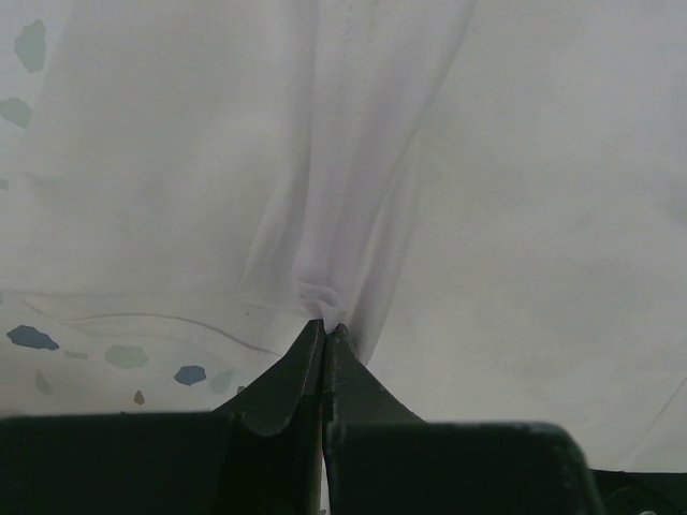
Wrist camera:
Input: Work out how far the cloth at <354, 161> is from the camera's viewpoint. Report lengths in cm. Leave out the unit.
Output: 16.4
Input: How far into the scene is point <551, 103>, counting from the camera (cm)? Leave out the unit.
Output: 16.4
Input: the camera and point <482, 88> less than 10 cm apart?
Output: No
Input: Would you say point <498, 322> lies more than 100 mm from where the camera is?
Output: Yes
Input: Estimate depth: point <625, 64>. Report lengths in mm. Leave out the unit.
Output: 159
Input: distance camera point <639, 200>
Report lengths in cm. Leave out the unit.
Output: 18.3
